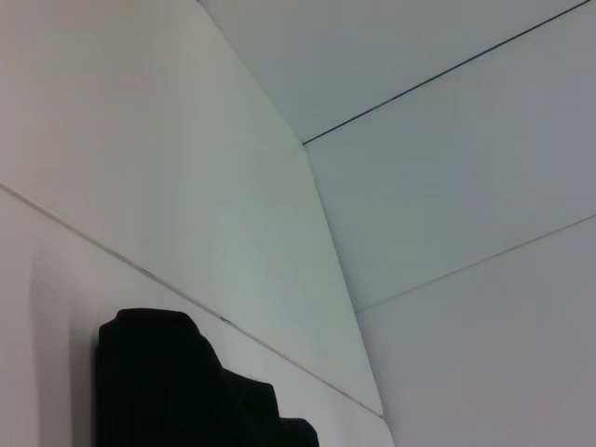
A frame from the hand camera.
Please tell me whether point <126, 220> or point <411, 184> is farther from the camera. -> point <411, 184>
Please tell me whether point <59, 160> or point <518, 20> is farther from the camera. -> point <518, 20>
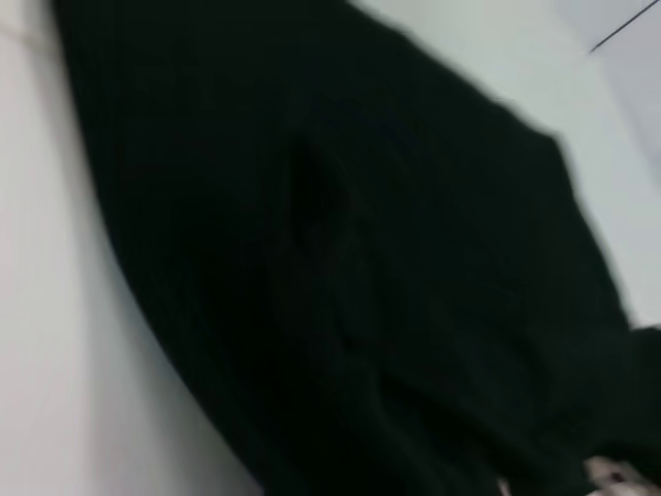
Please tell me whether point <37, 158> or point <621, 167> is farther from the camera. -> point <621, 167>
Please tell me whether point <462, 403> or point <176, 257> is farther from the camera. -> point <462, 403>
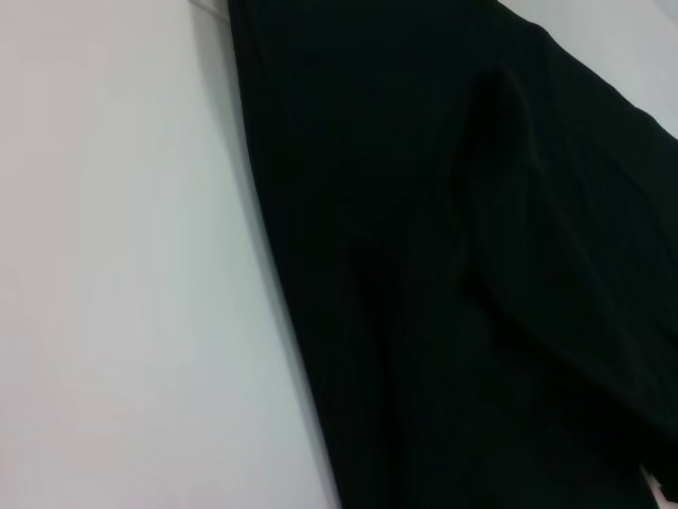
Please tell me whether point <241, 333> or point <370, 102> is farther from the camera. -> point <370, 102>
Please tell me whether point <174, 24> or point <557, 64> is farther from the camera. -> point <557, 64>
